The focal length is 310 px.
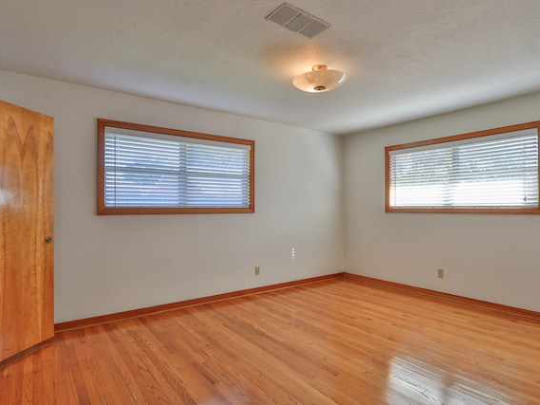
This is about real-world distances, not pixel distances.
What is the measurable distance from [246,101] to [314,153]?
185 cm

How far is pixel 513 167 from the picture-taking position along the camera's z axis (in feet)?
11.7

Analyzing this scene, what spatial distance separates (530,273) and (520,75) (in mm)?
2116

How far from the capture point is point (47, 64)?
278 centimetres

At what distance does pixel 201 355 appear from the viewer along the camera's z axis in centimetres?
257

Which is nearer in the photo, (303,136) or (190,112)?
(190,112)

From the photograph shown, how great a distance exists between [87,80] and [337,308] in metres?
3.66

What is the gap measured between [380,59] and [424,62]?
402 mm

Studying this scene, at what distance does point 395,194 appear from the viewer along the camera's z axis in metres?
4.83

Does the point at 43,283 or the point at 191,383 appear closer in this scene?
the point at 191,383

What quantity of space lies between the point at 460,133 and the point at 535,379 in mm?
2883

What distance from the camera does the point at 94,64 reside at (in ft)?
9.07

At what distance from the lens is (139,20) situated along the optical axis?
2118 mm

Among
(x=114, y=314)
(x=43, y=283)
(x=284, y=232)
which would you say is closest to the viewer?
(x=43, y=283)

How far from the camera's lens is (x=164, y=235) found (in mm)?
3741

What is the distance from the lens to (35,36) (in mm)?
2315

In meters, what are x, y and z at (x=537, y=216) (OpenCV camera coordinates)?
(2.92, 0.16, 3.39)

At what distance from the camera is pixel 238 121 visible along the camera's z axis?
4358 millimetres

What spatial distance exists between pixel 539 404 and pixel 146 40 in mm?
3572

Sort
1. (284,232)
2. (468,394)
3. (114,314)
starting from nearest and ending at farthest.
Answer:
(468,394)
(114,314)
(284,232)

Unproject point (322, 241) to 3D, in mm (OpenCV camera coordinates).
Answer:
(882, 655, 5281)

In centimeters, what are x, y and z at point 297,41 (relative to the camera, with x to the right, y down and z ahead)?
(21, -121, 235)

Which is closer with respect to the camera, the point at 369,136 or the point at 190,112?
the point at 190,112
